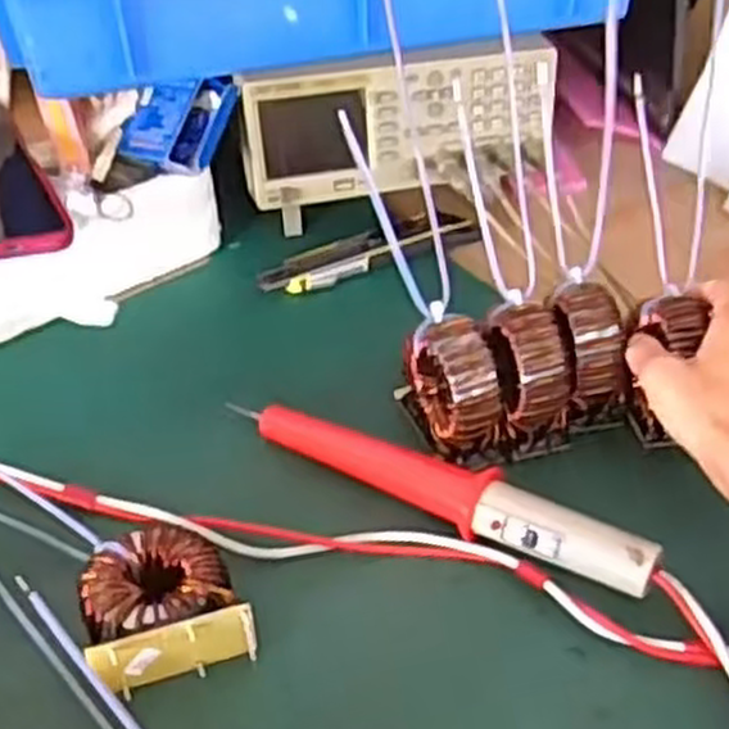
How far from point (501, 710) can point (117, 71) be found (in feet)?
1.384

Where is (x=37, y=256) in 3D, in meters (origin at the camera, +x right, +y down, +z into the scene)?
(-0.186, -0.060, 0.612)

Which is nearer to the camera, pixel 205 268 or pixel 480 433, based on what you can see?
pixel 480 433

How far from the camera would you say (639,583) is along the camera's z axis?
19.03 inches

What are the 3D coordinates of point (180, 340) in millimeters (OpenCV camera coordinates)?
(-118, -13, 677)

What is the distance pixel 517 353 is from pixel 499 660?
0.557ft

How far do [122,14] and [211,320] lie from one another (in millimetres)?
188

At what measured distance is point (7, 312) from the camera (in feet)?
2.069

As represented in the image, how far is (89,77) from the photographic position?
625 millimetres

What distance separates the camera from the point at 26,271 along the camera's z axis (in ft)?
2.022

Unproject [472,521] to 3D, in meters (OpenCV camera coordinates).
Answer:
(0.057, 0.083, 0.523)

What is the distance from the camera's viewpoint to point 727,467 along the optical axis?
1.598 feet

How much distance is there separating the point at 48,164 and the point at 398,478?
12.54 inches

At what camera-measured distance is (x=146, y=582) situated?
493 mm

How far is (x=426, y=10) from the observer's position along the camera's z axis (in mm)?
661

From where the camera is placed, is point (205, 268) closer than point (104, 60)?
No

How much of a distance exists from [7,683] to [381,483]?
213 millimetres

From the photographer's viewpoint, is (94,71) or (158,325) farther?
(158,325)

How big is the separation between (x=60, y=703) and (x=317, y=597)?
0.132 metres

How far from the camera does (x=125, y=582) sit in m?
0.493

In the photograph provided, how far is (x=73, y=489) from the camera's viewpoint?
22.39 inches
